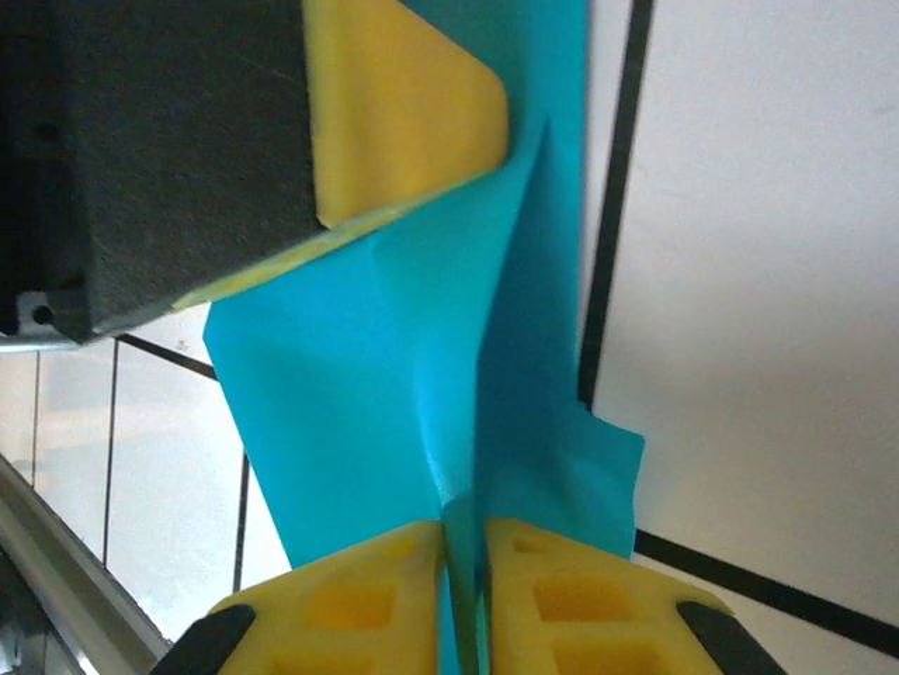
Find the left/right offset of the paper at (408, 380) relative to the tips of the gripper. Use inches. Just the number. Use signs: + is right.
-0.4
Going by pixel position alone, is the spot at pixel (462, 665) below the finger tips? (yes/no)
yes
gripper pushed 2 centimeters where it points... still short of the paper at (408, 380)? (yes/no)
yes
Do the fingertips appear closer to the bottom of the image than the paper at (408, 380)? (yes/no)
yes
